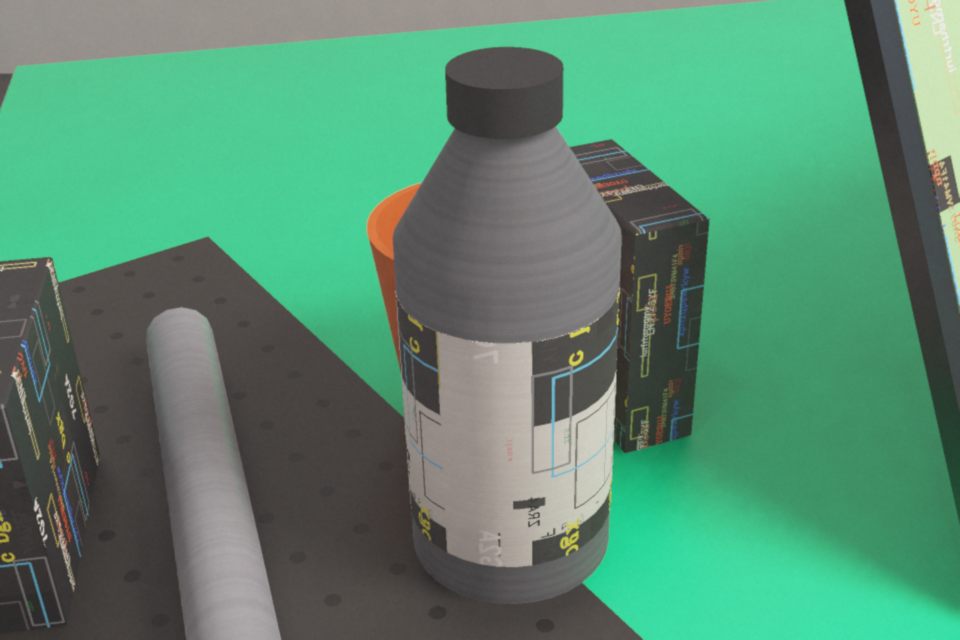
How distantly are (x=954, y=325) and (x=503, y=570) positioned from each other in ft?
0.473

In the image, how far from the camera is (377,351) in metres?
0.486

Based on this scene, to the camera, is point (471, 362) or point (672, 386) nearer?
point (471, 362)

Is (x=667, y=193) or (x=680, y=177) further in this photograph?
(x=680, y=177)

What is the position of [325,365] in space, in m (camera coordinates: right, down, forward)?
(-0.060, 0.018, 0.475)

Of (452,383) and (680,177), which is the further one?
(680,177)

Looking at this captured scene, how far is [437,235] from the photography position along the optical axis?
1.029ft

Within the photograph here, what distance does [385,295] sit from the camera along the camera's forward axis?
0.408 metres

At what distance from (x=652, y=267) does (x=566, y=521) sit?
0.088m

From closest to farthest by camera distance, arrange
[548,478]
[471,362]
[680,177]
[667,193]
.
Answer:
1. [471,362]
2. [548,478]
3. [667,193]
4. [680,177]

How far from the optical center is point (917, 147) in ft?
1.064

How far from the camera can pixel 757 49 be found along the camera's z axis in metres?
0.765

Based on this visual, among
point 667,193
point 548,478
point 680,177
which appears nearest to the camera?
point 548,478

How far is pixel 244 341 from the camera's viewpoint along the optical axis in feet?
1.610

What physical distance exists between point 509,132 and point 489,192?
1.6cm

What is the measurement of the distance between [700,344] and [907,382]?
0.258 feet

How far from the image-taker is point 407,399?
34.9cm

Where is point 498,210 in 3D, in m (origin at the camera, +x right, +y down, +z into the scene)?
(0.005, -0.027, 0.307)

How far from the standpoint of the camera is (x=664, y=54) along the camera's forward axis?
0.761 m

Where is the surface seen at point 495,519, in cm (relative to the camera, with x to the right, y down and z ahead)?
(0.4, 5.7, 34.8)

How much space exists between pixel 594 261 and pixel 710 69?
45.7 cm

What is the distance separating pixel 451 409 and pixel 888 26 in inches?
5.99

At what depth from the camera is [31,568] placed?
0.348 metres
